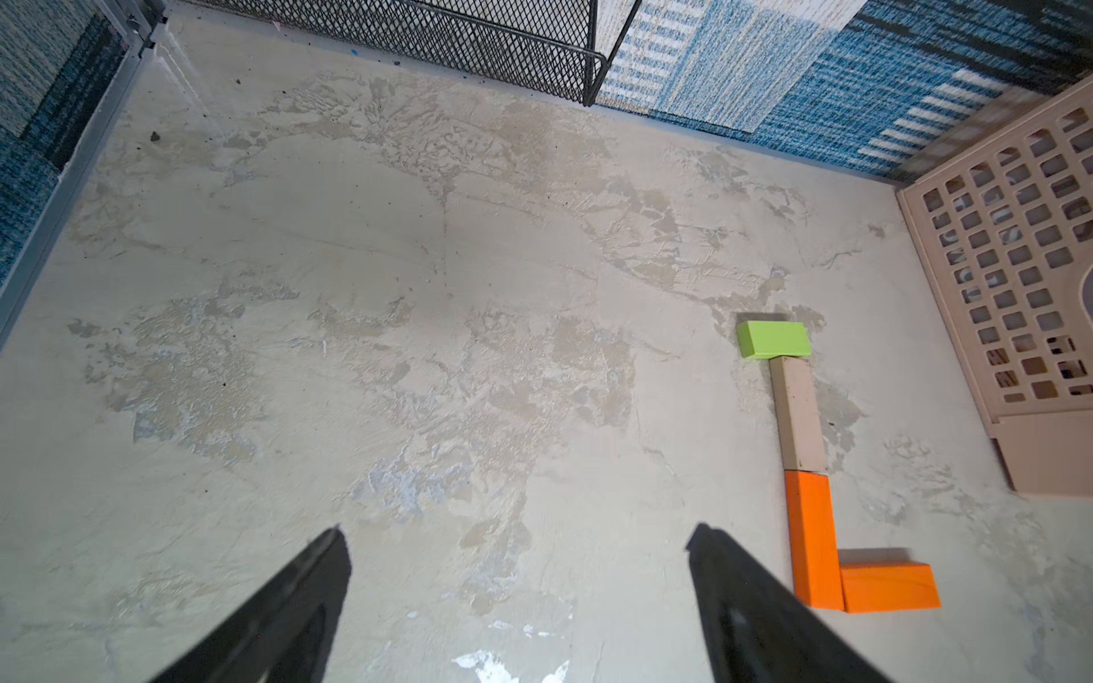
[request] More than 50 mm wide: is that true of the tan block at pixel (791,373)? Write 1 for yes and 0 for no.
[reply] 0
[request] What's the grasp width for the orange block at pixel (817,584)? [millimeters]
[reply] I'd estimate 34 mm.
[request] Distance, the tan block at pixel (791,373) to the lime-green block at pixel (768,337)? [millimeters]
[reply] Roughly 34 mm.
